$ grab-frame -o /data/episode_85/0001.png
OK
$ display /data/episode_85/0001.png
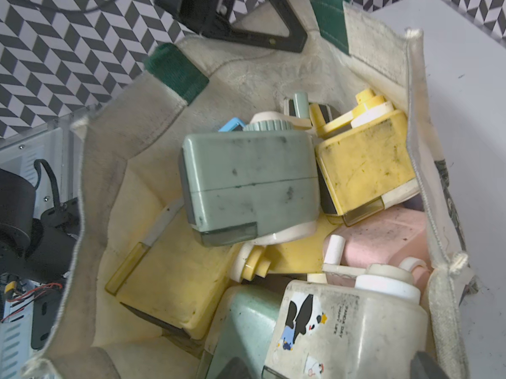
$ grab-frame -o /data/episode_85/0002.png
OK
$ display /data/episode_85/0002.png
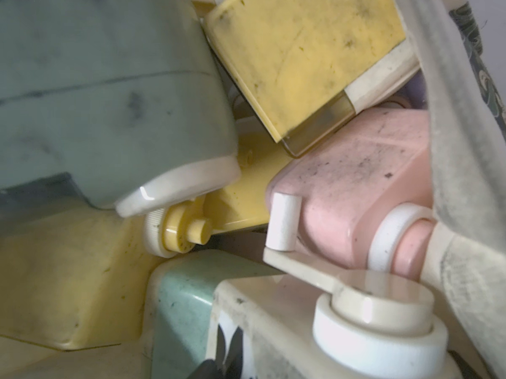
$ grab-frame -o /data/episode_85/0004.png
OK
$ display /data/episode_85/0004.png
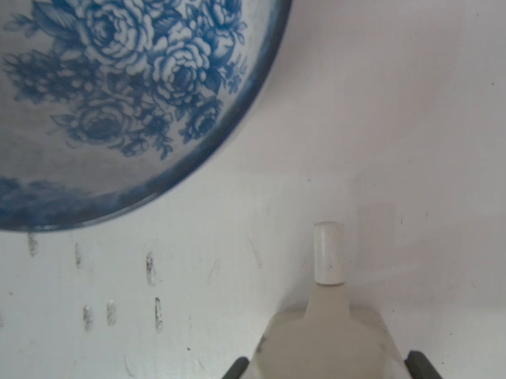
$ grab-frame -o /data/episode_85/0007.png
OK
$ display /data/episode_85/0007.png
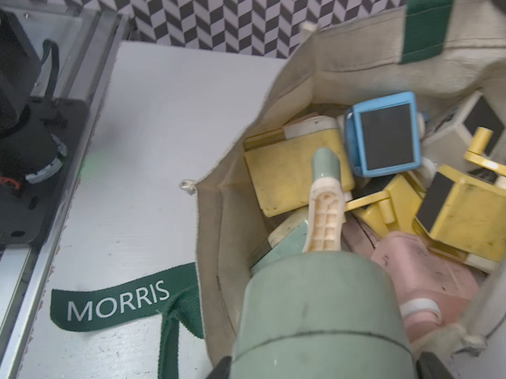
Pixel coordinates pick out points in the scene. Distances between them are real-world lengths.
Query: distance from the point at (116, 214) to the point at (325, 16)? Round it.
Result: 19 in
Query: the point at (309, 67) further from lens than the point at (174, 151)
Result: no
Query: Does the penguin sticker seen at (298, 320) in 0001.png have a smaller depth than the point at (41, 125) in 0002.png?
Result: no
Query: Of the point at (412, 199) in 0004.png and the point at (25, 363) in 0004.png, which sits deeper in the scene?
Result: the point at (25, 363) in 0004.png
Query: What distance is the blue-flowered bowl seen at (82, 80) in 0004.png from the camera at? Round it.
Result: 4 in
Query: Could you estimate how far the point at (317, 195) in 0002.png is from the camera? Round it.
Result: 4 in
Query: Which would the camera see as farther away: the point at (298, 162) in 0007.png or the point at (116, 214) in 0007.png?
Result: the point at (116, 214) in 0007.png
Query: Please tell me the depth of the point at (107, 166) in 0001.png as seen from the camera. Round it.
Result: 8 in
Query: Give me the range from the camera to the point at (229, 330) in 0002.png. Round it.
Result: 4 in
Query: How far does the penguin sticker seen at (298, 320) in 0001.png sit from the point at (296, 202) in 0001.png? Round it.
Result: 3 in
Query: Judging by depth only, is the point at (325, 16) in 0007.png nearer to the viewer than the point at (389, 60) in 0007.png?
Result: no
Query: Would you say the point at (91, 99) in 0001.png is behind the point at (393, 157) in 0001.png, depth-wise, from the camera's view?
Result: yes
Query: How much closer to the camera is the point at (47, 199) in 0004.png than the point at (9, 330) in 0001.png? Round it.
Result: 13 in
